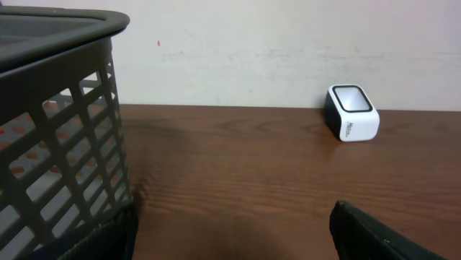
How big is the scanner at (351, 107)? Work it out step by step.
Real size ~ 13.8 cm
Edge pixels: (351, 84), (351, 141)
Apparent size = 141 - 84 = 57 px
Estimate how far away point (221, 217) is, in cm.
36.3
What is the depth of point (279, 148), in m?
0.503
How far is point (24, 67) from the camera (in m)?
0.139
